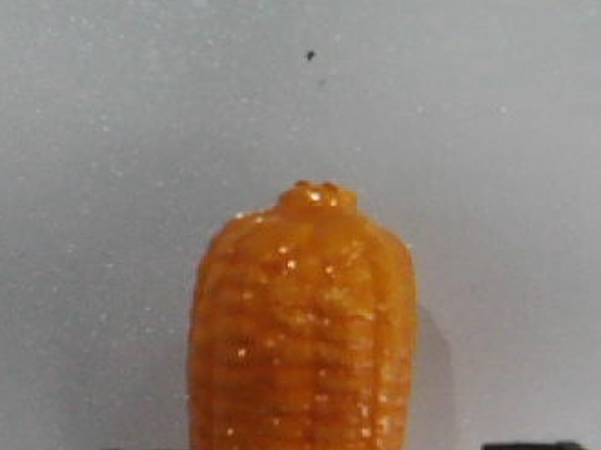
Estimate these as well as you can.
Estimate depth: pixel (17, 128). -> 21.2 centimeters
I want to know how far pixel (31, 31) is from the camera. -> 21.5 centimeters
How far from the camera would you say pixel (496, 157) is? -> 20.4 centimeters
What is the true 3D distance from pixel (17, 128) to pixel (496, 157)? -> 11.1 centimeters
